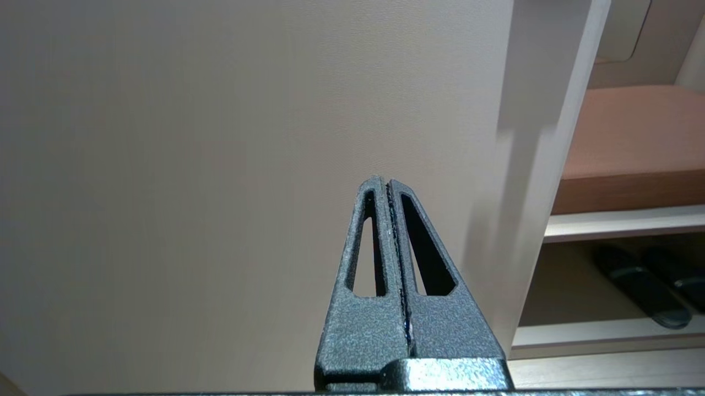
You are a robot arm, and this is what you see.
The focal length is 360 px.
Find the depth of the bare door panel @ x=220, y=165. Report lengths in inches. Close to 17.5 inches.
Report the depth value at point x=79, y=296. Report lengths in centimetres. Maybe 55.5 centimetres.
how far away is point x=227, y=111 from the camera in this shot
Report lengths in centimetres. Its depth is about 40.7 centimetres.
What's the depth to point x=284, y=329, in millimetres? 625 millimetres from the camera.
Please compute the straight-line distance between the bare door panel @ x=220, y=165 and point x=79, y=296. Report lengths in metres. My estimate is 0.343 metres.
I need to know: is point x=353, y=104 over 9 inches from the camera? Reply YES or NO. YES
